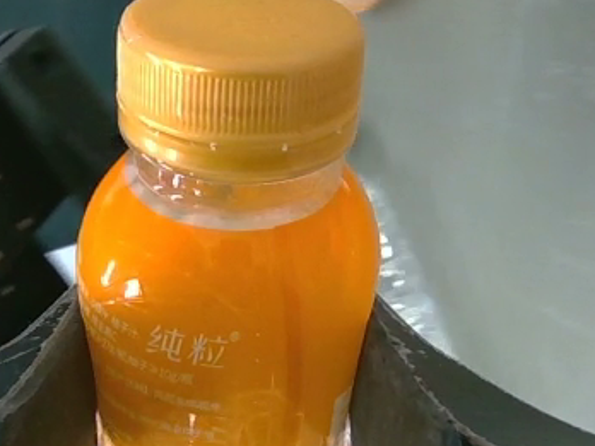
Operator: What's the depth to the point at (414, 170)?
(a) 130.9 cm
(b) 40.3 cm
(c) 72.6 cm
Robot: (b)
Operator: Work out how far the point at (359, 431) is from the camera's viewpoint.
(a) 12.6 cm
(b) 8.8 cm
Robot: (a)
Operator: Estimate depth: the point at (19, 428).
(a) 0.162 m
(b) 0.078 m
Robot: (b)
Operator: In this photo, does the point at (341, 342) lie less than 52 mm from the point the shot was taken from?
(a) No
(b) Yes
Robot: (a)
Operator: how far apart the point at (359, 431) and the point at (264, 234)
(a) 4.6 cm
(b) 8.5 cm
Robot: (a)
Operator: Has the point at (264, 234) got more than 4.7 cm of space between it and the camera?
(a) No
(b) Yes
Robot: (b)
